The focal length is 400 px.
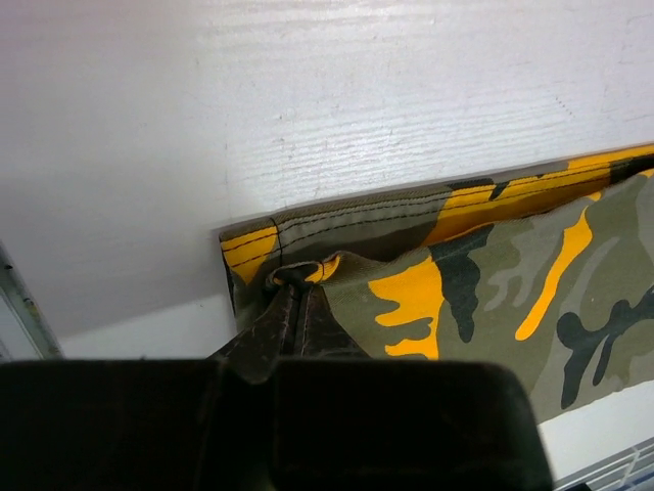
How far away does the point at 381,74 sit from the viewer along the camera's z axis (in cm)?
13.6

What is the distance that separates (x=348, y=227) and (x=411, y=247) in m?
0.034

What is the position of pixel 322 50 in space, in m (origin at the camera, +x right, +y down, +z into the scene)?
(0.001, -0.063, 0.126)

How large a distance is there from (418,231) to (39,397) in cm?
15.3

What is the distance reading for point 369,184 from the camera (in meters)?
0.154

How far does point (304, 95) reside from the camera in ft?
0.430

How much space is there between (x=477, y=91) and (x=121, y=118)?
124 mm

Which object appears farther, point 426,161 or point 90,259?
point 426,161

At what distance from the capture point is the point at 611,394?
314mm

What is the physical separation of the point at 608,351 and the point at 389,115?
0.788ft

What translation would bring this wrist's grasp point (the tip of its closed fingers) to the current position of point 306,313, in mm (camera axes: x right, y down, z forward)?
(2, 1, -39)

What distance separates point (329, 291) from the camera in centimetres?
16.1

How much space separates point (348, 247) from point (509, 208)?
0.079 metres

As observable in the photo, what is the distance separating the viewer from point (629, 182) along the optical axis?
0.192m

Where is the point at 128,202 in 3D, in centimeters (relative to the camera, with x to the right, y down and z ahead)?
(-6.2, -1.5, 12.9)

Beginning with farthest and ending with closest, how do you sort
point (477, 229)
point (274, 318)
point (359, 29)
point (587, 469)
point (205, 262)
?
1. point (587, 469)
2. point (477, 229)
3. point (205, 262)
4. point (359, 29)
5. point (274, 318)

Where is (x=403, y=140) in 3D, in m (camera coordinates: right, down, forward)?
(0.031, -0.041, 0.150)

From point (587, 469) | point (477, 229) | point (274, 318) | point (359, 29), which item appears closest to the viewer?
point (274, 318)

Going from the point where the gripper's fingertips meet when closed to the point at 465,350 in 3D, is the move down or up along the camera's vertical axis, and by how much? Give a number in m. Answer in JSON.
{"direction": "down", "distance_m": 0.037}

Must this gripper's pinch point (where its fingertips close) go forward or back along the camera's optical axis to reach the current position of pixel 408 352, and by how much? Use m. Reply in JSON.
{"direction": "forward", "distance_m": 0.047}

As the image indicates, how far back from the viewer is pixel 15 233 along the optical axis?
123 mm

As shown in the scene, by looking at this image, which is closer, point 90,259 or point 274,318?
point 274,318

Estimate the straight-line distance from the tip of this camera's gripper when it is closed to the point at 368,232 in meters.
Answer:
0.036

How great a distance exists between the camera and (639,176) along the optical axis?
7.54 inches

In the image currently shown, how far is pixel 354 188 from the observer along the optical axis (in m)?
0.153

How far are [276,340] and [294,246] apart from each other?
65 mm

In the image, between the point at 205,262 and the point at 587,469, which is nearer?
the point at 205,262
